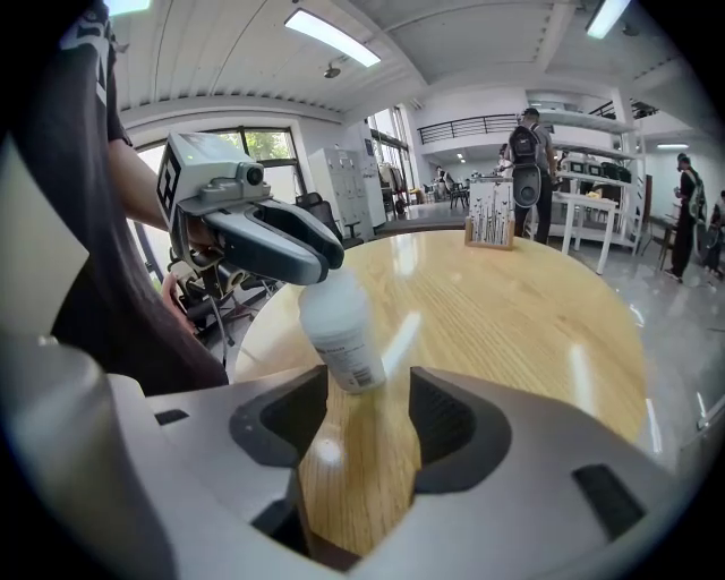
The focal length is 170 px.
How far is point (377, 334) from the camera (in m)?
0.191
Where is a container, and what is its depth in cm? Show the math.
Location: (340, 323)
Edge pixels: (312, 343), (370, 323)
Size in pixels = √((370 - 312)² + (343 - 323)²) = 61 px
Real size ≈ 3.8 cm
Distance from the camera = focal length × real size / size in pixels = 170 × 3.8 / 61 = 10.6 cm
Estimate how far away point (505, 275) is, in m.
0.221
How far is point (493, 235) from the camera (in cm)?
30.3
